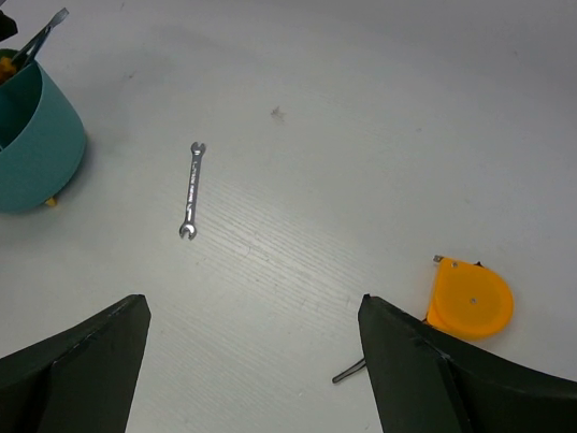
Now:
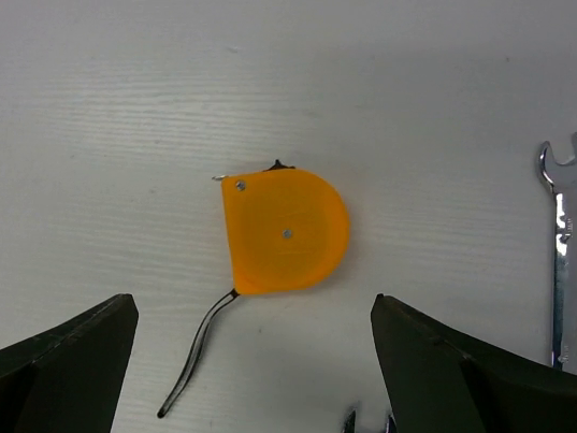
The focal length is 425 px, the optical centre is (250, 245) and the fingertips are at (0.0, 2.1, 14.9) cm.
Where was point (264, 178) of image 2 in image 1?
[470, 267]
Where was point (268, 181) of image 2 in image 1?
[472, 268]
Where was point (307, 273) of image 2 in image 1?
[478, 327]
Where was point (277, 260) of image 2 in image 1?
[462, 312]
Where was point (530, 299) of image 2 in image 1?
out of view
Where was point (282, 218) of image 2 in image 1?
[473, 291]
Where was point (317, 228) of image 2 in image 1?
[493, 305]
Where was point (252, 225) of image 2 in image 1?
[454, 288]
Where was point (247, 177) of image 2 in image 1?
[459, 262]
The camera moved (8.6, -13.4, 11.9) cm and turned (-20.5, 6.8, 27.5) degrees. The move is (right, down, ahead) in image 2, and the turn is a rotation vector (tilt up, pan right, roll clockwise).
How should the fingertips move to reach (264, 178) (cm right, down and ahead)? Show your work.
Match in image 1: (470, 267)
Lens distortion: small
With the camera's turn undone = (470, 267) rotated by (20.5, -6.8, -27.5) degrees = (375, 20)
Disparity in y = 20 − 178 = -158 px
Pixels from centre = 20 − 245 = -225 px
Depth = (focal length × move down − pixels from centre × move ahead) ÷ disparity = (425 × (-13.4) − (-225) × 11.9) ÷ (-158) = (-5695 − (-2677.5)) ÷ (-158) = -3017.5 ÷ (-158) = 19.1 cm
Right of the camera = (x − centre x) × depth ÷ focal length = (264 − 250) × 19.1 ÷ 425 = 0.6 cm
Down from the camera = (y − centre y) × depth ÷ focal length = (178 − 245) × 19.1 ÷ 425 = -3.0 cm
From the fingertips = (right, down, depth) − fingertips = (0.6, -3.0, 19.1) − (0.0, 2.1, 14.9) = (0.6, -5.1, 4.2) cm
Between the fingers? no
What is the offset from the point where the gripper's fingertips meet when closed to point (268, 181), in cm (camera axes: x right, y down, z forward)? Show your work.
Match in image 1: (472, 268)
Lens distortion: small
With the camera's turn undone = (472, 268) rotated by (20.5, -6.8, -27.5) degrees = (377, 21)
Disparity in y = 21 − 181 = -160 px
Pixels from centre = 21 − 245 = -224 px
Depth = (focal length × move down − pixels from centre × move ahead) ÷ disparity = (425 × (-13.4) − (-224) × 11.9) ÷ (-160) = (-5695 − (-2665.6)) ÷ (-160) = -3029.4 ÷ (-160) = 18.9 cm
Right of the camera = (x − centre x) × depth ÷ focal length = (268 − 250) × 18.9 ÷ 425 = 0.8 cm
Down from the camera = (y − centre y) × depth ÷ focal length = (181 − 245) × 18.9 ÷ 425 = -2.8 cm
From the fingertips = (right, down, depth) − fingertips = (0.8, -2.8, 18.9) − (0.0, 2.1, 14.9) = (0.8, -4.9, 4.0) cm
Between the fingers? no
